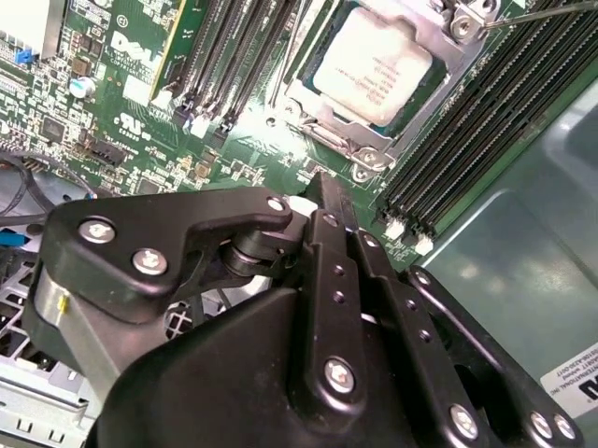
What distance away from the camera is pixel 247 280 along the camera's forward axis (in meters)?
0.116

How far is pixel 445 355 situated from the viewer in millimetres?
85

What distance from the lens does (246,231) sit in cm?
10.8

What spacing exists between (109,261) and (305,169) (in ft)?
0.483

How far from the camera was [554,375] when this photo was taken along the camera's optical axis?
127 mm

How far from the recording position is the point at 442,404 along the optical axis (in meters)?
0.068

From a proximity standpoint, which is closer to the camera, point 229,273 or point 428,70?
point 229,273

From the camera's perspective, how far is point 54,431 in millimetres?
219

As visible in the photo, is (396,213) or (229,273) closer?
(229,273)

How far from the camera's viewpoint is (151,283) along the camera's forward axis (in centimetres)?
6.9

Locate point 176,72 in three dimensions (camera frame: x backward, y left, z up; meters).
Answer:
(-0.168, 0.056, 0.068)

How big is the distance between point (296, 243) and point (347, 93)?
0.092 metres

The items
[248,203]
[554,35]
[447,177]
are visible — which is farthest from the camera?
[447,177]

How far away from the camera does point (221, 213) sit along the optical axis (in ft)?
0.332

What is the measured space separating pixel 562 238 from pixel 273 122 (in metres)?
0.141

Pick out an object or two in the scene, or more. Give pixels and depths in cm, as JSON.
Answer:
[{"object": "case wall", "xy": [523, 281], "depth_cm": 15.7}, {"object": "cpu", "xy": [374, 64], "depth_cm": 16.7}]

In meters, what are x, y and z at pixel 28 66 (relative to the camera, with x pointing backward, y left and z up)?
(-0.186, 0.137, 0.079)

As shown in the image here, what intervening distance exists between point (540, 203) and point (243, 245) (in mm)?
141
